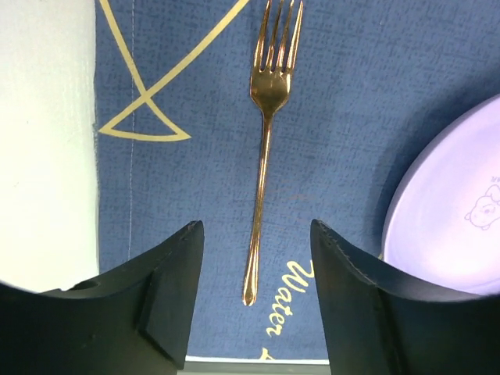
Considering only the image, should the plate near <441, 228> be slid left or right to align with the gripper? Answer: left
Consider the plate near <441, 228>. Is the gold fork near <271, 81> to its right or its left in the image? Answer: left
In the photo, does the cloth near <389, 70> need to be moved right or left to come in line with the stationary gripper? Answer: left
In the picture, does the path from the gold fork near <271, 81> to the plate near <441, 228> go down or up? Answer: down
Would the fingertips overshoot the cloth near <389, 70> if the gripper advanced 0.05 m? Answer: No
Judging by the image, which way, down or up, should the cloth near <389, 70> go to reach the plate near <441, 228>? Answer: down
